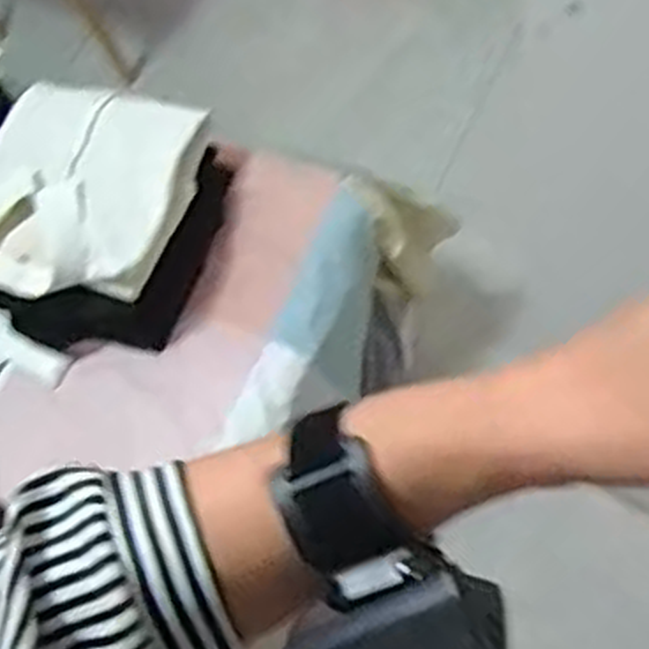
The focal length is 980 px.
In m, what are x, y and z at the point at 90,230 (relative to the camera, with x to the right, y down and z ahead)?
(-0.263, -0.106, 1.092)

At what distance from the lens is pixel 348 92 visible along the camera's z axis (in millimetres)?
1761

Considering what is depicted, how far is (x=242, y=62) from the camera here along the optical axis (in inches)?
67.61

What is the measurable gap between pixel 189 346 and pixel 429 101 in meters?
0.773

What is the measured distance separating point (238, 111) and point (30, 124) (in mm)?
586

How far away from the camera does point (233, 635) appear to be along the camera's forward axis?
364mm

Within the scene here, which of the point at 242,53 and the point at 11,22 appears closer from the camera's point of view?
the point at 242,53

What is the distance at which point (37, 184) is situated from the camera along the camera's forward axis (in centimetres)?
118.2

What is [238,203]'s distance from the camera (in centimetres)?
120.8

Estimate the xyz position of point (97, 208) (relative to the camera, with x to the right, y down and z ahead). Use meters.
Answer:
(-0.258, -0.132, 1.106)

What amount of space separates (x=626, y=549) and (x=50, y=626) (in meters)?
1.077

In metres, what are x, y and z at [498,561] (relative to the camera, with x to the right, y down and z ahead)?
(0.226, 0.310, 1.291)

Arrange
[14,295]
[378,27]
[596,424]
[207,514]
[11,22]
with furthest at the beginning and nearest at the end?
[11,22]
[378,27]
[14,295]
[207,514]
[596,424]

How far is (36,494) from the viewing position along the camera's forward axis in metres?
0.345

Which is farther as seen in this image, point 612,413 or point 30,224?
point 30,224

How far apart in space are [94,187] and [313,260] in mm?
267

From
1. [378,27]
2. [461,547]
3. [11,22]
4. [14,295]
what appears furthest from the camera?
[11,22]

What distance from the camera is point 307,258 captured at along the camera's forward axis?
1.157 meters

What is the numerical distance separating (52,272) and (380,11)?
2.855 feet

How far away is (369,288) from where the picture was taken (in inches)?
47.91

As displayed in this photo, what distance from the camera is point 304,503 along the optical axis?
322 mm

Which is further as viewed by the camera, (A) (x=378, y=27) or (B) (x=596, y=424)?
(A) (x=378, y=27)

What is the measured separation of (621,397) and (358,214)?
0.857 metres
